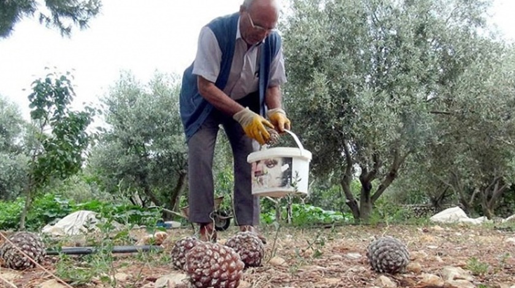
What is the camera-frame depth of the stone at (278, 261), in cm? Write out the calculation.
Opposite edges: (268, 262), (287, 262)
True span across the view ≈ 6.6 cm
Apparent span = 287 − 268 = 19 px
Focal length ≈ 500 px
Distance from the camera = focal length × true span ÷ apparent span = 500 × 6.6 ÷ 19 = 173.7 cm
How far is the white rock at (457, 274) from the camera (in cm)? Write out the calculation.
Opposite edges: (441, 274), (472, 275)
True span across the view ≈ 9.7 cm
Apparent span = √((472 − 441)² + (275 − 274)²) = 31 px
Distance from the camera = focal length × true span ÷ apparent span = 500 × 9.7 ÷ 31 = 156.5 cm
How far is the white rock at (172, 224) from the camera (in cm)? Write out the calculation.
Opposite edges: (164, 224), (181, 224)
True span across the view ≈ 21.9 cm
Apparent span = 181 − 164 = 17 px
Distance from the camera = focal length × true span ÷ apparent span = 500 × 21.9 ÷ 17 = 644.1 cm
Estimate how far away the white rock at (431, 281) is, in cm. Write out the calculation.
Opposite edges: (417, 282), (444, 282)
True span across the view ≈ 7.5 cm
Apparent span = 444 − 417 = 27 px
Distance from the camera = focal length × true span ÷ apparent span = 500 × 7.5 ÷ 27 = 138.9 cm
